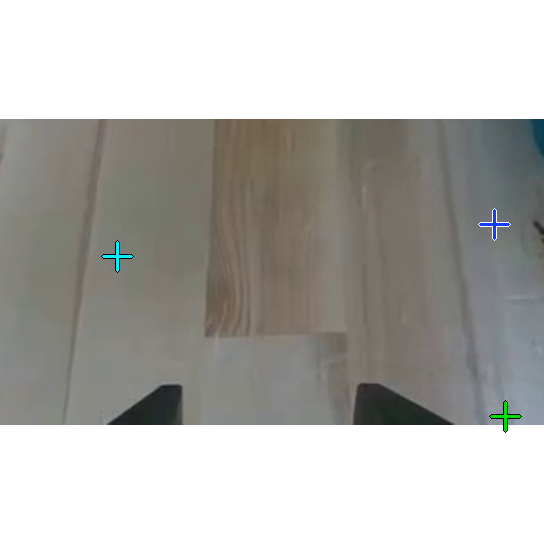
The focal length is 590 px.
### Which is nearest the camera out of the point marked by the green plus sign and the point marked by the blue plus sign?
the point marked by the green plus sign

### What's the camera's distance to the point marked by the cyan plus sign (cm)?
20.0 cm

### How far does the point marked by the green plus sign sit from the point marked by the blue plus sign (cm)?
5.9 cm

